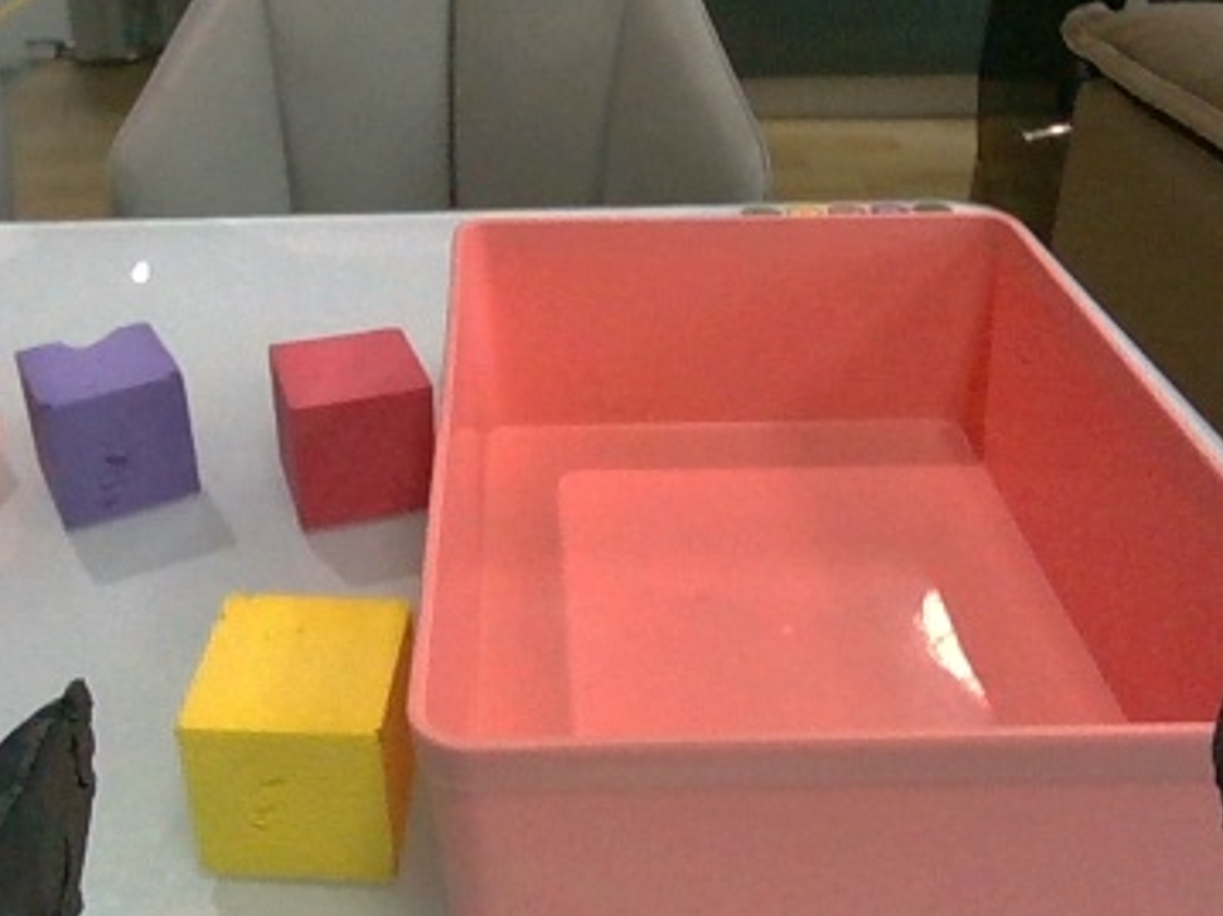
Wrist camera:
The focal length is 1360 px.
The pink bin appears at a camera distance of 21 inches.
